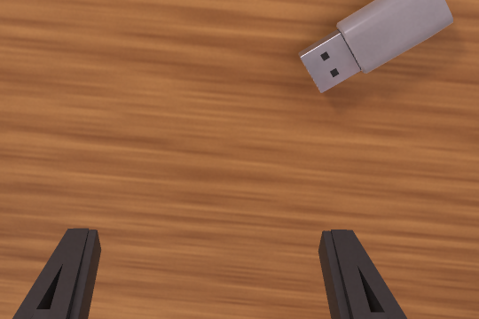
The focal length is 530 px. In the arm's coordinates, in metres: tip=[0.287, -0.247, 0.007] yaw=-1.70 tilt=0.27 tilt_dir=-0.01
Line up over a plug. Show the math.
Plug: at (372, 38)
Spot straight below the gripper: (215, 137)
Error right in the image ~ 0.039 m
Error up in the image ~ 0.032 m
Image right, in the arm's axes = (cos(yaw), sin(yaw)) = (cos(-1.70), sin(-1.70)) = (-0.129, -0.992)
Image up, in the arm's axes = (-sin(yaw), cos(yaw)) = (0.992, -0.129)
Move = error right * image right + error up * image up = 0.039 * (-0.129, -0.992) + 0.032 * (0.992, -0.129) = (0.027, -0.043) m
New position = tip + move = (0.287, -0.247) + (0.027, -0.043) = (0.314, -0.290) m
Length of the move = sqrt(0.027**2 + (-0.043)**2) = 0.051 m
Lined up already (within 0.02 m)? 0.051 >= 0.02, so no
